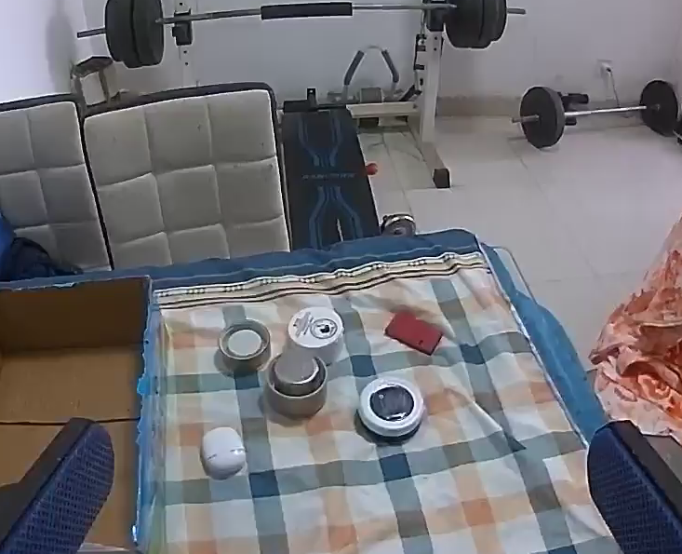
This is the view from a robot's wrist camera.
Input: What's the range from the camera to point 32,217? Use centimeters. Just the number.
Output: 121
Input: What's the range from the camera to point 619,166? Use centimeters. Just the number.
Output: 245
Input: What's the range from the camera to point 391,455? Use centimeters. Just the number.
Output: 61
